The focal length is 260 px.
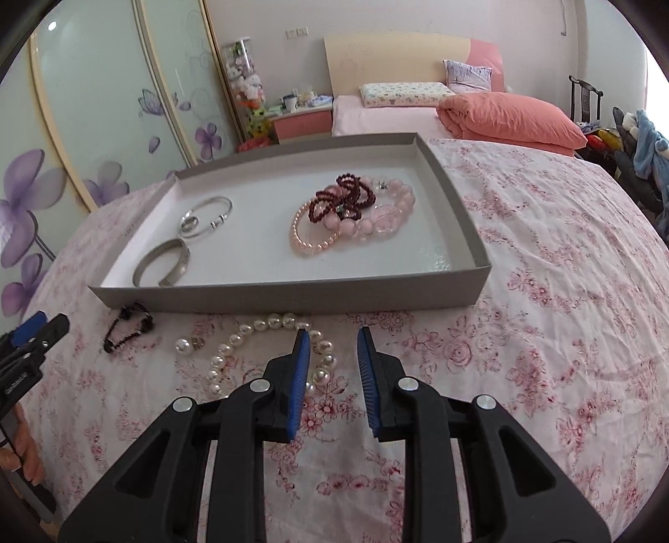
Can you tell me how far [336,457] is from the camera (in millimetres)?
99

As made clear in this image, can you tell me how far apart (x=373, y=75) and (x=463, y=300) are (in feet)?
6.93

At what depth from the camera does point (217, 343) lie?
151 millimetres

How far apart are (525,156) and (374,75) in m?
1.88

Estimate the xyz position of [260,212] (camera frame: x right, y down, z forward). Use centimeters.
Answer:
(-7.2, -5.7, 23.9)

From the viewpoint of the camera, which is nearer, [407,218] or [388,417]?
[388,417]

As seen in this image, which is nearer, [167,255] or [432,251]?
[432,251]

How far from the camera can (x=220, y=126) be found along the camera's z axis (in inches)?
65.47

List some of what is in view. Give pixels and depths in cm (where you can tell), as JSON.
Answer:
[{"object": "black beaded strand", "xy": [125, 324]}, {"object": "grey tray", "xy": [292, 293], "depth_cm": 13.5}]

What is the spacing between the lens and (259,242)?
8.20 inches

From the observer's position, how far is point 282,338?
14.8cm

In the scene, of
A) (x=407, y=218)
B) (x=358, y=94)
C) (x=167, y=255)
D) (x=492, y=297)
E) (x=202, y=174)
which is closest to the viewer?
(x=492, y=297)

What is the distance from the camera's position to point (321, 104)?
161.7 centimetres

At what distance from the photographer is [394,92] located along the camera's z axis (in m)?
1.38

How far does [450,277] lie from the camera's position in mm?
120

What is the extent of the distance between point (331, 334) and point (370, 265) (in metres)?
0.06

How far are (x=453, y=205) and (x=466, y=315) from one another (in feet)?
0.27

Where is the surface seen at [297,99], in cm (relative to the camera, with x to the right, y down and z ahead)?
(-28.4, -133.9, 167.9)
